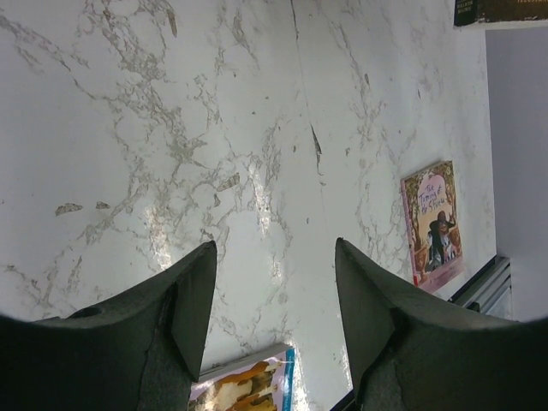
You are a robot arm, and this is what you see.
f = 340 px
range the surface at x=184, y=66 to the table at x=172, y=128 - 53 mm.
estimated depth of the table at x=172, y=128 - 268 mm.
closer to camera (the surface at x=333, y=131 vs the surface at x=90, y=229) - The surface at x=90, y=229.
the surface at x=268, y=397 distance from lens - 327 mm.
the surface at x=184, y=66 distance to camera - 272 mm.
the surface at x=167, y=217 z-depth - 268 mm.
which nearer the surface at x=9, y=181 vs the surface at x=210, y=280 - The surface at x=210, y=280.
